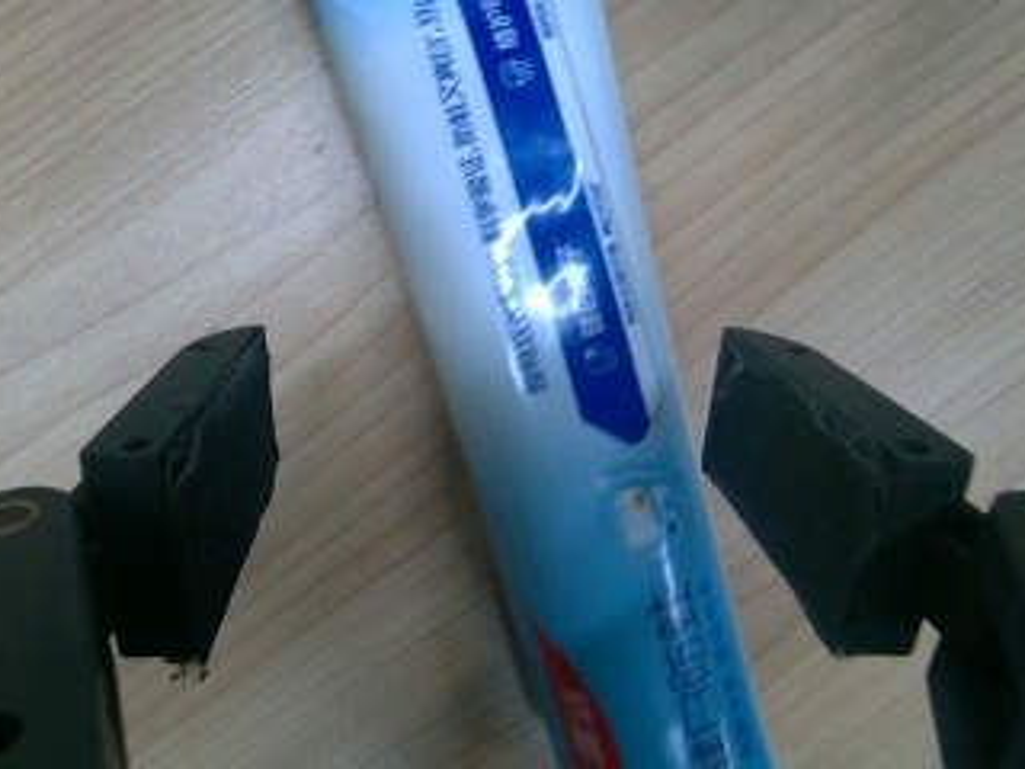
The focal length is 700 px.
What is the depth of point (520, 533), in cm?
11.5
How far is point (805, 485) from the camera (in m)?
0.082
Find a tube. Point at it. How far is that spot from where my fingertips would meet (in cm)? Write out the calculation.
Where the fingertips would meet: pixel (511, 424), depth ~ 11.2 cm
Tube: pixel (562, 370), depth ~ 10.7 cm
Ahead = object depth - fingertip depth = 10.7 - 11.2 = -0.5 cm
Right of the fingertips ~ 0.7 cm
Down from the fingertips ~ -0.9 cm
Distance = sqrt(ahead**2 + right**2 + down**2) = sqrt((-0.5)**2 + 0.7**2 + (-0.9)**2) = 1.2 cm
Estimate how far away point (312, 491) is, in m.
0.138
